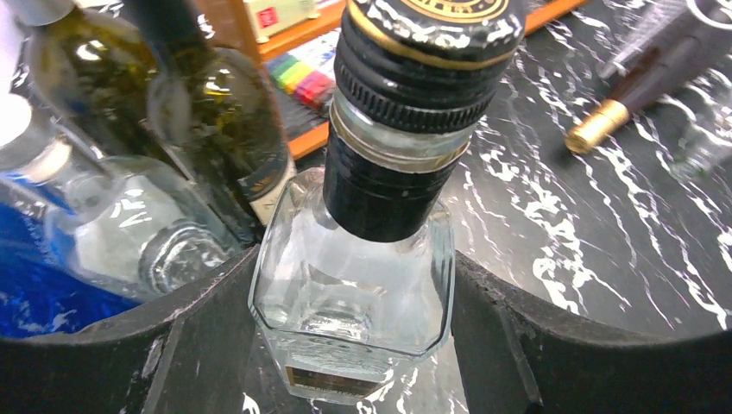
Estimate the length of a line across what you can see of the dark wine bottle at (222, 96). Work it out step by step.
Real size ≈ 6.9 cm
Opposite edges: (165, 140), (258, 70)
Size in pixels = sqrt((258 - 165)^2 + (140 - 70)^2) = 116 px
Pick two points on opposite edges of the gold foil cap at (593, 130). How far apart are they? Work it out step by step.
Real size ≈ 7.1 cm
Opposite edges: (571, 150), (623, 104)
Size in pixels = sqrt((623 - 571)^2 + (150 - 104)^2) = 69 px
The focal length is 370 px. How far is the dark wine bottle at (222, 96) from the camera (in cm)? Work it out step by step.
Distance = focal length * real size / size in pixels = 370 * 6.9 / 116 = 22.0 cm
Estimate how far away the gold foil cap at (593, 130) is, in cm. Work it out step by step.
Distance = focal length * real size / size in pixels = 370 * 7.1 / 69 = 38.1 cm
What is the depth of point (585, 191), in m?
0.400
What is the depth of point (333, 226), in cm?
11.5
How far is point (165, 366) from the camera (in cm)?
7.2
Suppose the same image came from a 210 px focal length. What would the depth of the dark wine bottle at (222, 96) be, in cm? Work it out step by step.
Distance = focal length * real size / size in pixels = 210 * 6.9 / 116 = 12.5 cm
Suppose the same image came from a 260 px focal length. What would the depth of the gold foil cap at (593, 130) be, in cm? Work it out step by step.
Distance = focal length * real size / size in pixels = 260 * 7.1 / 69 = 26.8 cm
